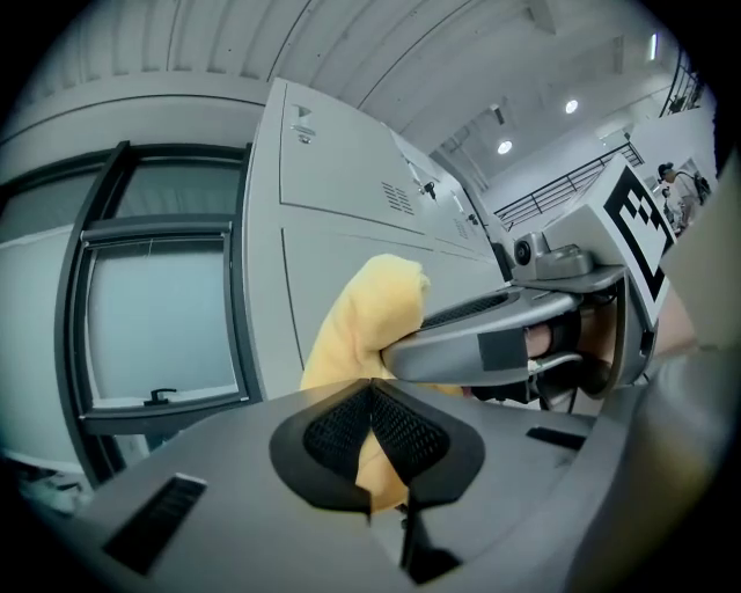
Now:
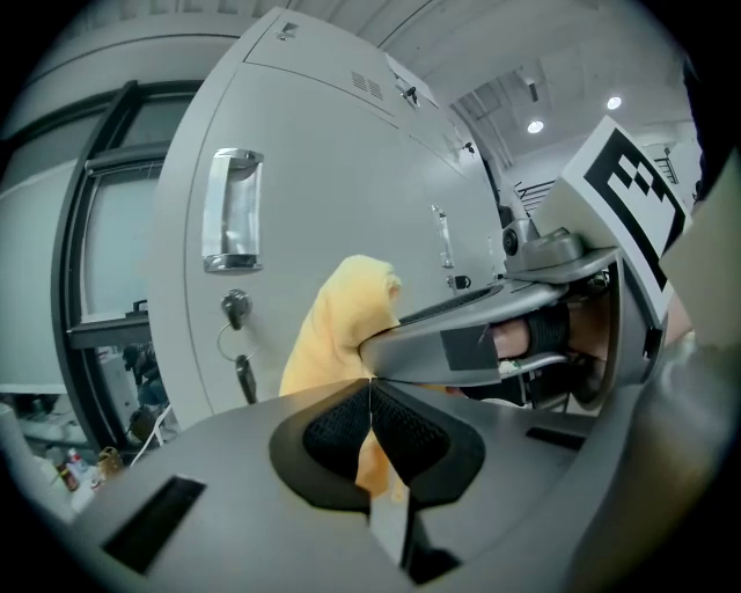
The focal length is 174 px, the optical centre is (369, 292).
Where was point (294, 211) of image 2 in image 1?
hidden
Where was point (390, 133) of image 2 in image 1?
[430, 263]
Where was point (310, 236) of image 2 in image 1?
hidden
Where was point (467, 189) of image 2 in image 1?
[479, 271]
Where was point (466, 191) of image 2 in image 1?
[479, 275]
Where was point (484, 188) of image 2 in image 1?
[486, 251]
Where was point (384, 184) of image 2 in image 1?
hidden
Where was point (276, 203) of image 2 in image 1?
hidden
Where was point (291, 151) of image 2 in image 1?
hidden
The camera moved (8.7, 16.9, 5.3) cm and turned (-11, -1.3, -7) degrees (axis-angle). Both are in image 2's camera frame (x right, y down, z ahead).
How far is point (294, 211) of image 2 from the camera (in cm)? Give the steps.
Match in image 1: hidden, so can't triangulate
Depth by eye ≈ 13.8 cm
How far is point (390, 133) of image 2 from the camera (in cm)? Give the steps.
Match in image 1: (430, 263)
Lens distortion: too large to triangulate
Depth by eye ≈ 22.8 cm
